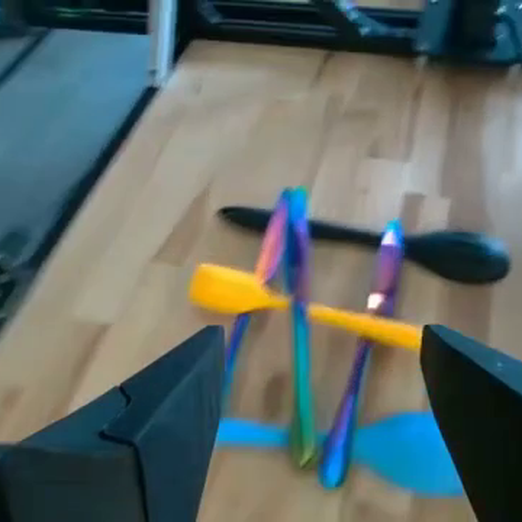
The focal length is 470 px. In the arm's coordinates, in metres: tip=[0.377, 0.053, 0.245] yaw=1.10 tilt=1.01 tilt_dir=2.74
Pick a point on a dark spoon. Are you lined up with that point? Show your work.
Dark spoon: at (451, 257)
Spot straight below the gripper: (339, 518)
Offset right in the image ≈ 0.107 m
Offset up in the image ≈ 0.195 m
Image right, in the arm's axes = (cos(yaw), sin(yaw)) = (cos(1.10), sin(1.10)) = (0.454, 0.891)
Image up, in the arm's axes = (-sin(yaw), cos(yaw)) = (-0.891, 0.454)
Move = offset right × image right + offset up × image up = 0.107 × (0.454, 0.891) + 0.195 × (-0.891, 0.454) = (-0.125, 0.184) m
Target = tip + move = (0.377, 0.053) + (-0.125, 0.184) = (0.252, 0.237) m
Length of the move = √((-0.125)² + 0.184²) = 0.222 m
Lined up (within 0.02 m)? 0.222 ≥ 0.02, so no
